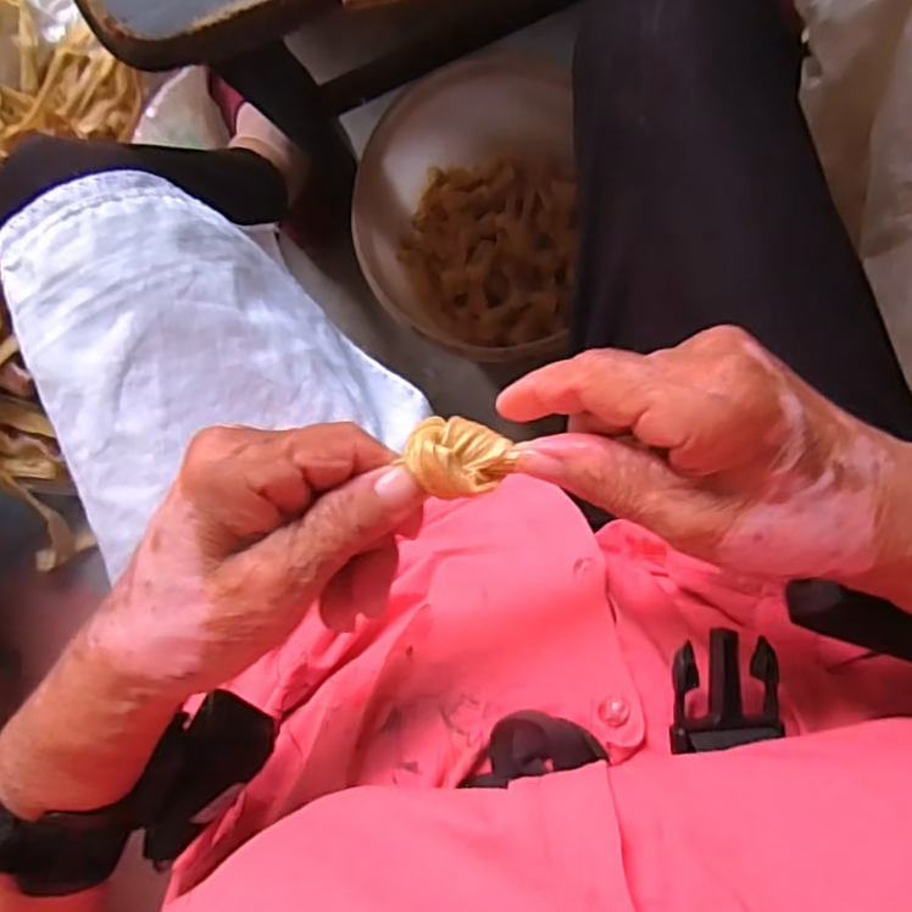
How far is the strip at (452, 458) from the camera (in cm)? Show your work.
Edge pixels: (400, 457), (517, 457)
Actual size ≈ 3.8 cm
Size in the image = 517 − 400 = 117 px
Focal length ≈ 740 px
Depth = focal length × actual size / size in the image = 740 × 3.8 / 117 = 24.0 cm
